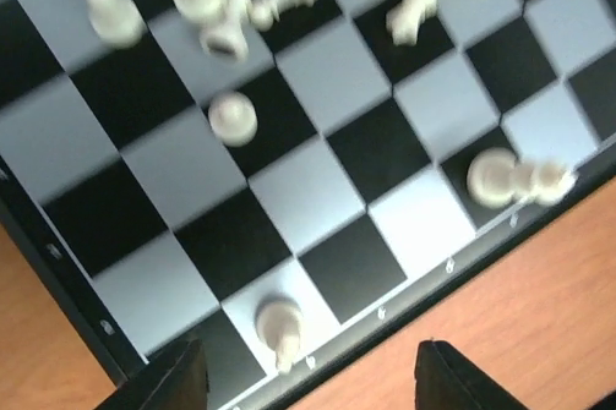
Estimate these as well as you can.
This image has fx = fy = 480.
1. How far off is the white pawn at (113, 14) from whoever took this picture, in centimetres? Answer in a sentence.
The white pawn at (113, 14) is at a depth of 15.1 centimetres.
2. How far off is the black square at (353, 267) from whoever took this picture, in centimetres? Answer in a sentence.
The black square at (353, 267) is at a depth of 17.7 centimetres.
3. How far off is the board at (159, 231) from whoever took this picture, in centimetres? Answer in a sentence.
The board at (159, 231) is at a depth of 16.7 centimetres.
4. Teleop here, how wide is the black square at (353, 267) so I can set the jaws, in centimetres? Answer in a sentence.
A gripper closing on the black square at (353, 267) needs an opening of about 3.0 centimetres.
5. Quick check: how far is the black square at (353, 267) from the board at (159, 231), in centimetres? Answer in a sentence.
Measured in 3D, the distance from the black square at (353, 267) to the board at (159, 231) is 7.0 centimetres.
